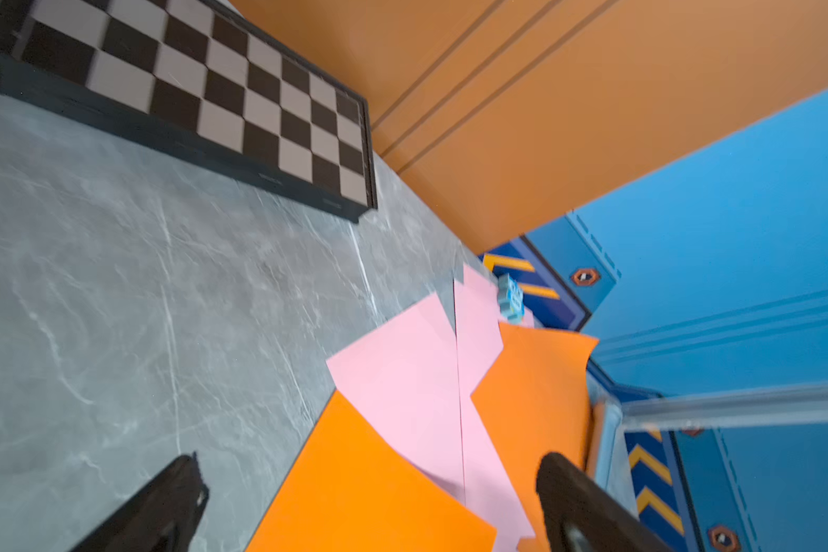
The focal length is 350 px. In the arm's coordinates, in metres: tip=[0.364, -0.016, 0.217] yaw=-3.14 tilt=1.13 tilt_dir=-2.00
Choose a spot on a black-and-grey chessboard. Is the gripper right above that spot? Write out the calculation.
Black-and-grey chessboard: at (184, 89)
Where the gripper would land: (166, 476)
Offset right in the image: about -0.063 m (measured parallel to the ground, though from here the point appears right of the landing spot)
Offset up in the image: about 0.258 m
Image right, in the arm's axes = (cos(yaw), sin(yaw)) = (cos(-3.14), sin(-3.14)) = (-1.000, -0.002)
Image up, in the arm's axes = (-sin(yaw), cos(yaw)) = (0.002, -1.000)
Move = offset right * image right + offset up * image up = -0.063 * (-1.000, -0.002) + 0.258 * (0.002, -1.000) = (0.064, -0.258) m
New position = tip + move = (0.364, -0.016) + (0.064, -0.258) = (0.428, -0.274) m
Length of the move = sqrt(0.064^2 + (-0.258)^2) = 0.266 m
Lined up (within 0.02 m)? 0.266 >= 0.02, so no
